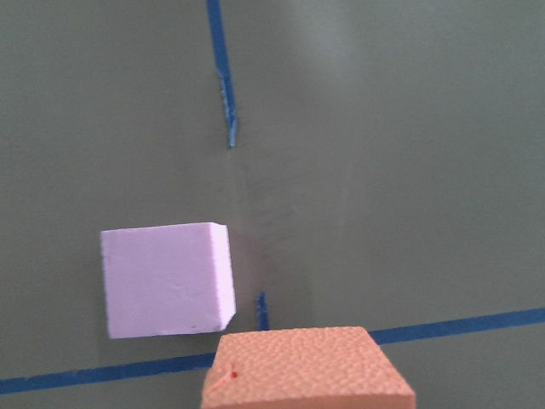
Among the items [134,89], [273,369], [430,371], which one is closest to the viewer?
[273,369]

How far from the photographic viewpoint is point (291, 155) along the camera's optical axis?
0.280 metres

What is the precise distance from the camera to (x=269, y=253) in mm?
274

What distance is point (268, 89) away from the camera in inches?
11.20

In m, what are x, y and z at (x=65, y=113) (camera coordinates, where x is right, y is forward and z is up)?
(-0.150, 0.286, 0.067)

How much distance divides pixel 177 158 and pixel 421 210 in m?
0.174

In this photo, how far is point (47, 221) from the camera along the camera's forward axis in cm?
27.9

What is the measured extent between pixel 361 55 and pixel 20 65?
250 mm

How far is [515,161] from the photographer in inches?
10.88

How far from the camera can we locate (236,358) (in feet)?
0.485

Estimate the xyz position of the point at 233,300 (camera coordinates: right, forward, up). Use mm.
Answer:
(-26, 265, -63)

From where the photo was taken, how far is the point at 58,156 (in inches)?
11.14

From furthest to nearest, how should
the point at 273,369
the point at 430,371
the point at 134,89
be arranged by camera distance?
the point at 134,89
the point at 430,371
the point at 273,369

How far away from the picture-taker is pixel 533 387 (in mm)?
261

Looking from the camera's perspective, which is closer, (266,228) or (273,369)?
(273,369)

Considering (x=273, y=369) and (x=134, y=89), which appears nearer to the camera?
(x=273, y=369)

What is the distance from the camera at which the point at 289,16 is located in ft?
0.948

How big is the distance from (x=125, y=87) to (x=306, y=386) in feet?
0.805

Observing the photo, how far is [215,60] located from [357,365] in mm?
231

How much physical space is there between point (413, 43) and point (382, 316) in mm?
195

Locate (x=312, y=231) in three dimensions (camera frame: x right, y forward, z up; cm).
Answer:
(2.8, 27.5, -1.7)
